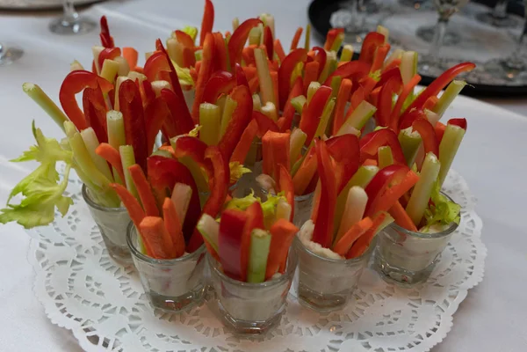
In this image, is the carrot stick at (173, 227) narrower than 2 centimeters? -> Yep
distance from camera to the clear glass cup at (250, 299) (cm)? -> 48.3 centimeters
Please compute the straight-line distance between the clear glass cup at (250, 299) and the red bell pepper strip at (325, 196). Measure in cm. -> 8.0 centimeters
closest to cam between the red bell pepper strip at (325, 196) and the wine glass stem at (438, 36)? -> The red bell pepper strip
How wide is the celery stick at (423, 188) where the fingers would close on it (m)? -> 0.012 meters
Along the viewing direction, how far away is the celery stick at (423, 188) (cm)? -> 51.4 centimeters
